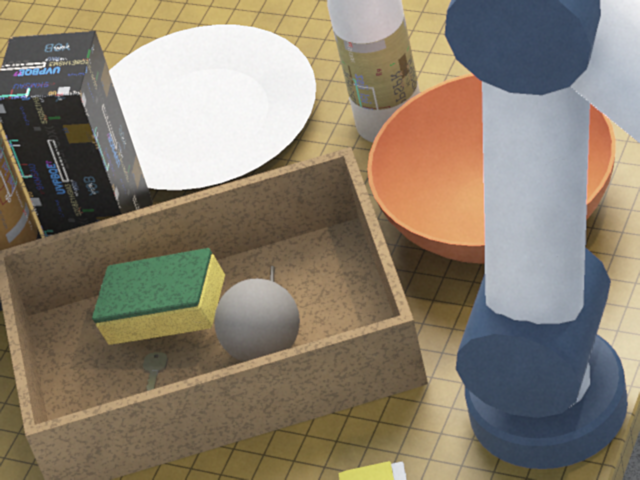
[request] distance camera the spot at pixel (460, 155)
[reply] 1.89 m
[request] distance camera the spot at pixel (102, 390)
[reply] 1.79 m
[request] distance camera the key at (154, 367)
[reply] 1.79 m
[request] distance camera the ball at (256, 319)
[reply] 1.73 m
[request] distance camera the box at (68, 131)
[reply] 1.78 m
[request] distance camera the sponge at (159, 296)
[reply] 1.76 m
